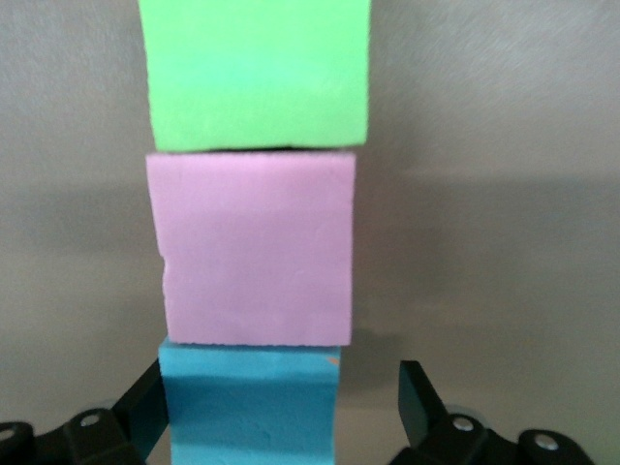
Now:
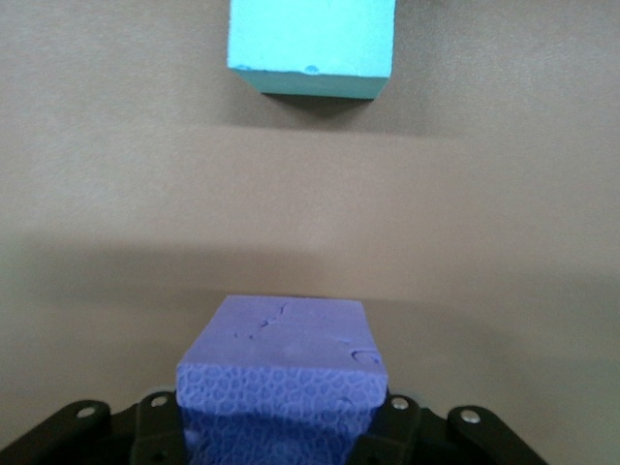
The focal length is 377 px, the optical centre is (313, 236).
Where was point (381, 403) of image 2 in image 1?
on the gripper
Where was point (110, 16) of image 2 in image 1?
[57, 333]
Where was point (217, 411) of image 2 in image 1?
moved
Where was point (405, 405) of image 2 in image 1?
on the gripper
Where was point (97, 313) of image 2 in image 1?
out of view
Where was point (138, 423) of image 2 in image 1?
on the gripper
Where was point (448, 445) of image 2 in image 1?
on the gripper
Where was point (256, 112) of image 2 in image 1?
hidden
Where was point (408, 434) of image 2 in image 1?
on the gripper
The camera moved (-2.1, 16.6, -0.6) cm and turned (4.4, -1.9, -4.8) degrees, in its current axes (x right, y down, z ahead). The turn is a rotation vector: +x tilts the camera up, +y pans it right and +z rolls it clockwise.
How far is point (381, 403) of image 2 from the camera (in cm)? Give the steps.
In image 1: it moves with the camera, so can't triangulate
Depth by eye ≈ 11.3 cm
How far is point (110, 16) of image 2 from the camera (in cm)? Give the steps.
In image 1: (57, 333)
Lens distortion: small
Corrected for the turn = (57, 333) rotated by (-4.4, 1.9, 4.8) degrees = (62, 341)
Parallax in y = 341 - 16 = 325 px
Pixels from centre = 341 - 236 = 105 px
Depth = (focal length · move down - pixels from centre · move ahead) / parallax = (377 · 16.6 - 105 · (-0.6)) / 325 = (6258.2 - (-63)) / 325 = 6321.2 / 325 = 19.4 cm
